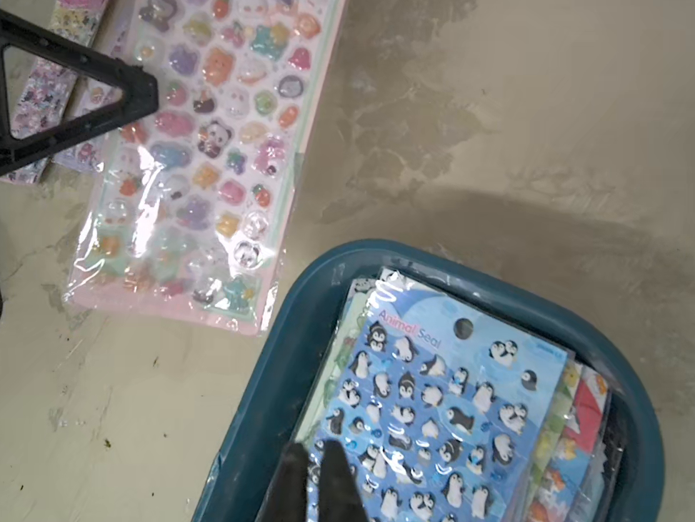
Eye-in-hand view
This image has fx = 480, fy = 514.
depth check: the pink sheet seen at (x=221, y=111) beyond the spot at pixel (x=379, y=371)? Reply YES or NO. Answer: NO
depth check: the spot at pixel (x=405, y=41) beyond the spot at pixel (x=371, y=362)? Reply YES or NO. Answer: YES
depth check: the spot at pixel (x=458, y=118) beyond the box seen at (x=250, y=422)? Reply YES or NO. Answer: YES
